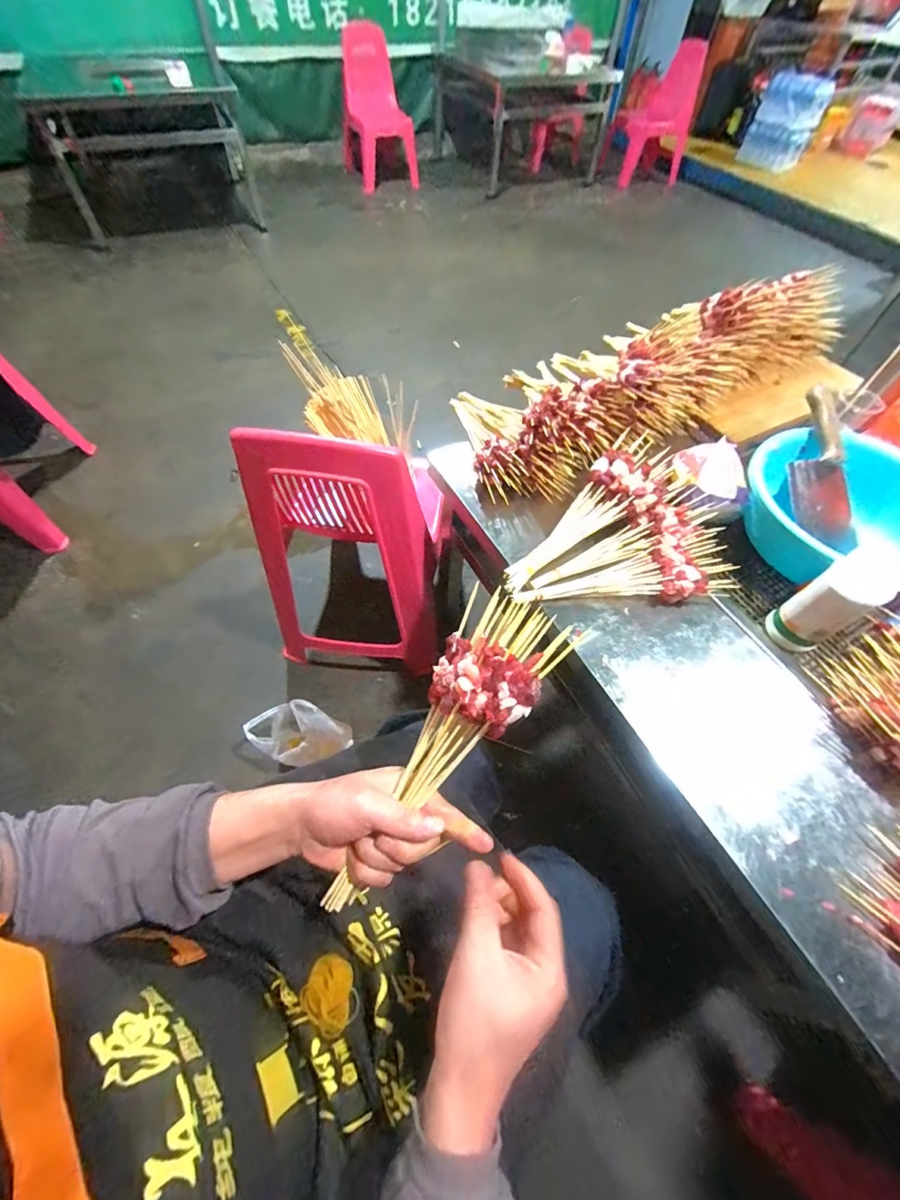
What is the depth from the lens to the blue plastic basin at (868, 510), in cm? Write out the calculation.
Edge pixels: (743, 507), (899, 507)
True span across the view ≈ 24.9 cm
Apparent span = 899 − 743 = 156 px
Focal length ≈ 440 px
Depth = focal length × true span / apparent span = 440 × 24.9 / 156 = 70.2 cm
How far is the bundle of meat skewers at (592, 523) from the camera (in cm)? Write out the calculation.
Edge pixels: (503, 583), (665, 583)
True span across the view ≈ 22.9 cm
Apparent span = 665 − 503 = 162 px
Depth = focal length × true span / apparent span = 440 × 22.9 / 162 = 62.2 cm
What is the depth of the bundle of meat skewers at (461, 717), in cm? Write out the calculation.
Edge pixels: (539, 605), (328, 913)
True span across the view ≈ 29.3 cm
Apparent span = √((539 − 328)² + (913 − 605)²) = 373 px
Depth = focal length × true span / apparent span = 440 × 29.3 / 373 = 34.6 cm
